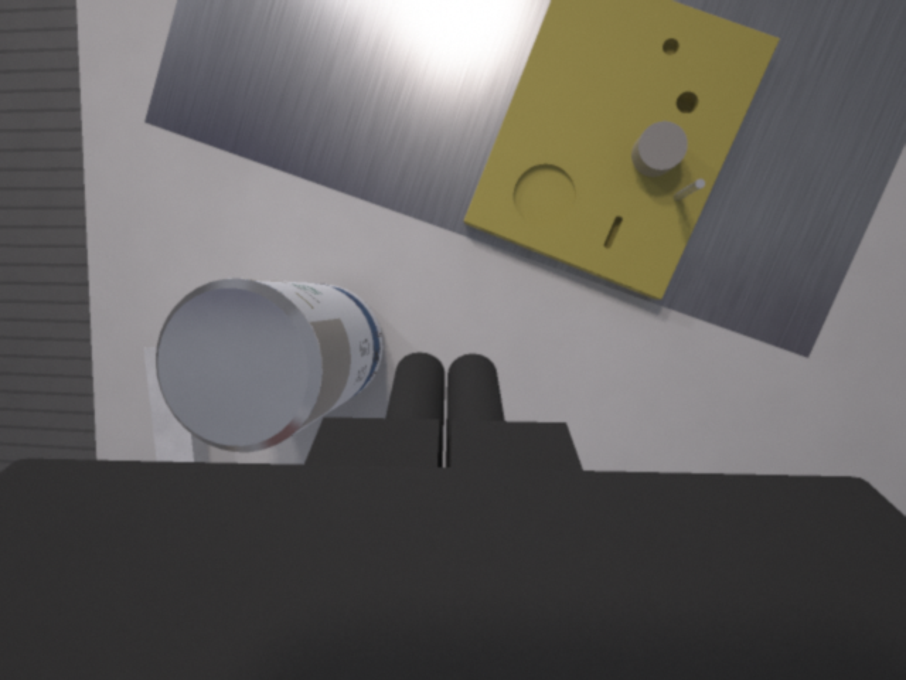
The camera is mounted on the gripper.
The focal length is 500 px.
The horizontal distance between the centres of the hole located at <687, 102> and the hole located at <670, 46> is 0.03m.
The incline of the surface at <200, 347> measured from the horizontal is 0°.
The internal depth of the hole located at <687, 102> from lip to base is 0.01m.
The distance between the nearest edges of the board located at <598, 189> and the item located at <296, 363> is 0.08m.
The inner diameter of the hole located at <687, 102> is 0.01m.
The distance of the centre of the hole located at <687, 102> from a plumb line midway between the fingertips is 0.17m.
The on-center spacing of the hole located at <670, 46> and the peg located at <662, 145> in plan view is 0.06m.
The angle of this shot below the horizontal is 82°.
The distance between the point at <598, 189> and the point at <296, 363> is 0.19m.
